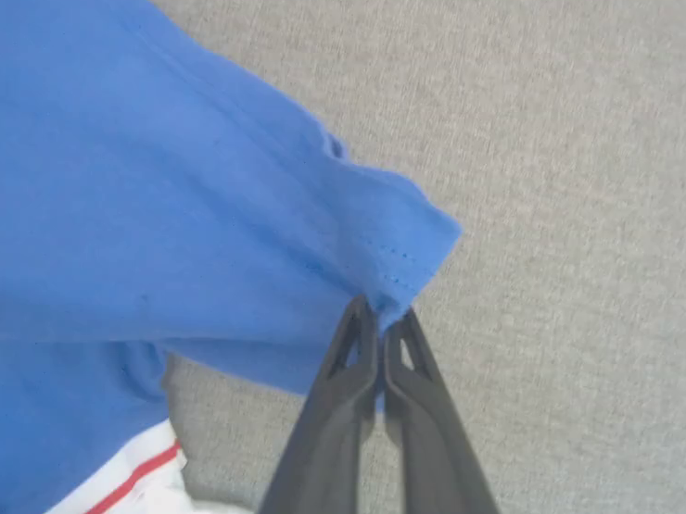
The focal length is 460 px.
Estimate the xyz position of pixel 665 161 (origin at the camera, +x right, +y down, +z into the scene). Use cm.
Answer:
(15.4, -4.6, 21.0)

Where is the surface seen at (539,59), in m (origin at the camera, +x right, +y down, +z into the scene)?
(0.096, -0.096, 0.218)

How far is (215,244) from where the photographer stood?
0.614 ft

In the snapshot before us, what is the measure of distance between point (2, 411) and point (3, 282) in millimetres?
51

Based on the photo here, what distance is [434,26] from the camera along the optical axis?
221 mm

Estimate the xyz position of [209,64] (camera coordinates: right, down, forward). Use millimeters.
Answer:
(-56, -82, 198)

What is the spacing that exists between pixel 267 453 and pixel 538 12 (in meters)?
0.244

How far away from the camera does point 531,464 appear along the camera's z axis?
191 mm

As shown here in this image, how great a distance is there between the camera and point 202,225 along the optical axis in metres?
0.189

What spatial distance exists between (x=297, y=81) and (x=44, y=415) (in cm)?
17.7

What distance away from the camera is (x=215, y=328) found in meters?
0.178

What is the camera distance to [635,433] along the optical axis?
0.633ft

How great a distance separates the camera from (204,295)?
0.181 meters

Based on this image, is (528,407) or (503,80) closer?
(528,407)

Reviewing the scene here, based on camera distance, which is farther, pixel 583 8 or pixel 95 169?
pixel 583 8

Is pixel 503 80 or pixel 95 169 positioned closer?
pixel 95 169

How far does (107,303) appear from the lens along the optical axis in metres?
0.182

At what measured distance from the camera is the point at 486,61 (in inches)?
8.58

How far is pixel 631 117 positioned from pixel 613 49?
37mm

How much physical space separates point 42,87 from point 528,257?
0.224 meters
